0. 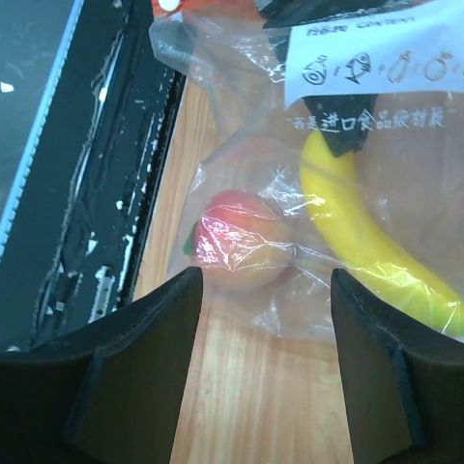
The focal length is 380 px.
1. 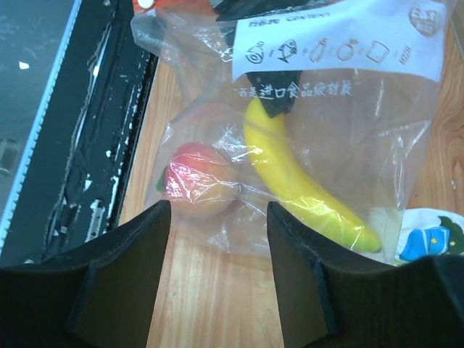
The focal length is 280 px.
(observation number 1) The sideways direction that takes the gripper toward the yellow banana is right.
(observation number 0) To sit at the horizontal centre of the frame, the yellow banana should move left.
